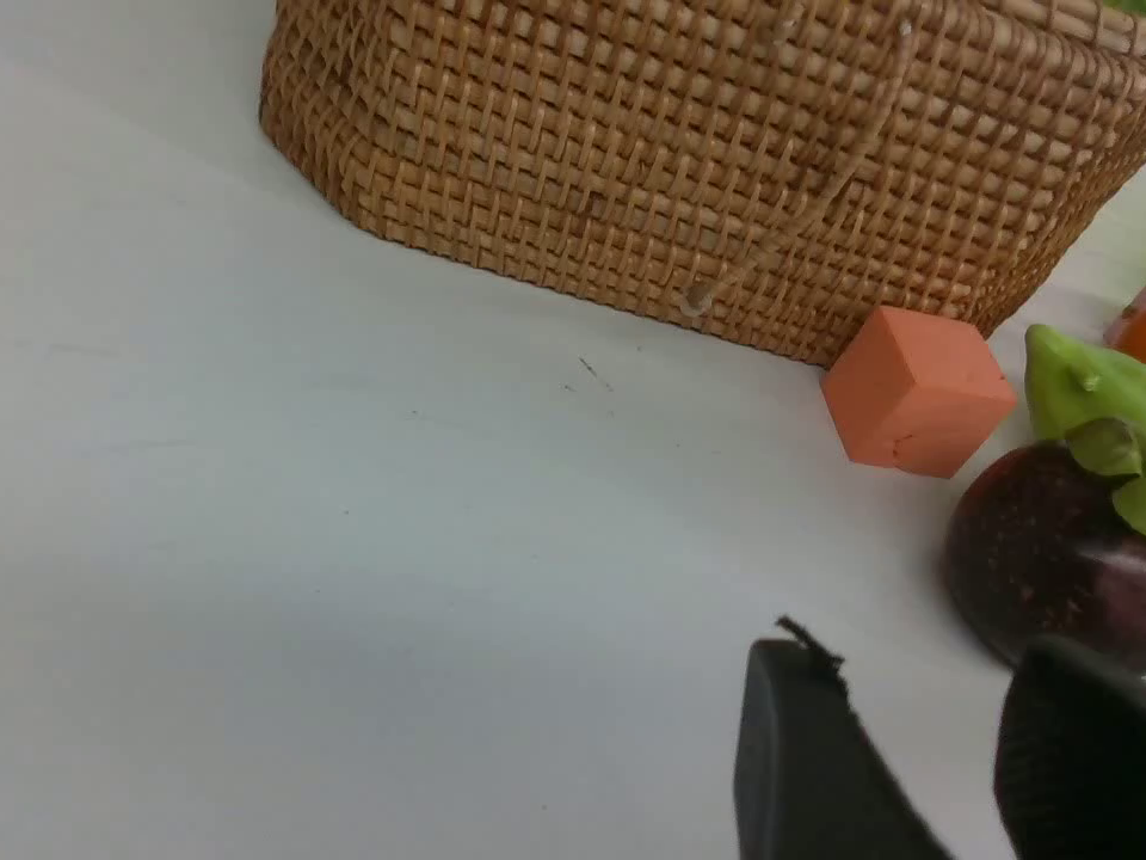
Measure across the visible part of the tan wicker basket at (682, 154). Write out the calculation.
True size ≈ 23.9 cm
Opposite edges: (312, 183), (1125, 183)
Apparent size = 1125 − 312 = 813 px
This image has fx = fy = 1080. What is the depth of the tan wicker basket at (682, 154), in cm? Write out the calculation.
Depth = focal length × true size ÷ apparent size = 1080 × 23.9 ÷ 813 = 31.7 cm
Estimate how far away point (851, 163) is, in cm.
28.7
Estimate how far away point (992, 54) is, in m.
0.270
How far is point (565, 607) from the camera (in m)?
0.255
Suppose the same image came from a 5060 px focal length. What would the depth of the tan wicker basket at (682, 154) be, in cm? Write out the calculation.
Depth = focal length × true size ÷ apparent size = 5060 × 23.9 ÷ 813 = 148.8 cm
